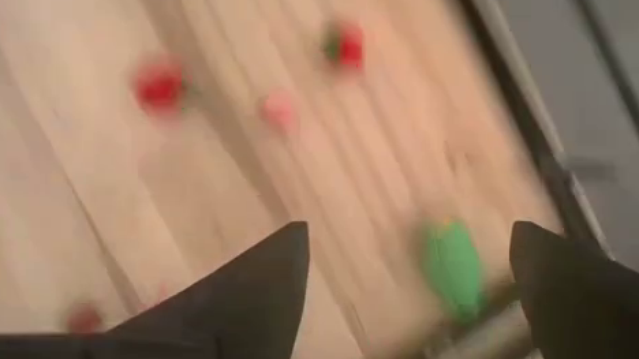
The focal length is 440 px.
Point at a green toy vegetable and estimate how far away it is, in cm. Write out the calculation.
Position in the image: (452, 264)
Opposite edges: (450, 221), (456, 318)
Size in pixels = √((456 − 450)² + (318 − 221)²) = 97 px
Actual size ≈ 9.5 cm
Depth = focal length × actual size ÷ size in pixels = 440 × 9.5 ÷ 97 = 43.1 cm
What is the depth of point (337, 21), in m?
0.418
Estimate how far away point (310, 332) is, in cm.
39.3
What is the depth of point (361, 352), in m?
0.406
